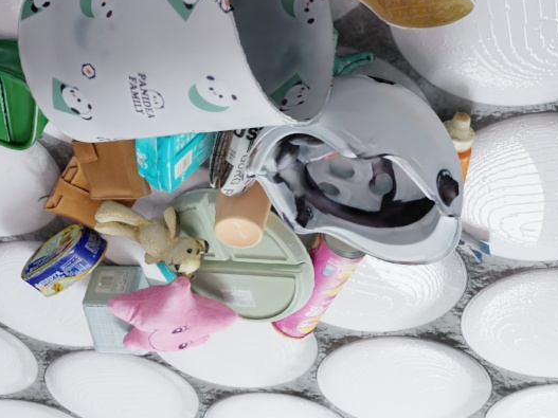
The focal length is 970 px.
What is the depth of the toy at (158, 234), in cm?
128.8
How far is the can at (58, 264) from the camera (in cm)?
138.9
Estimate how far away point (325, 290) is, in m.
1.305
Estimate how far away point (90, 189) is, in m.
1.284
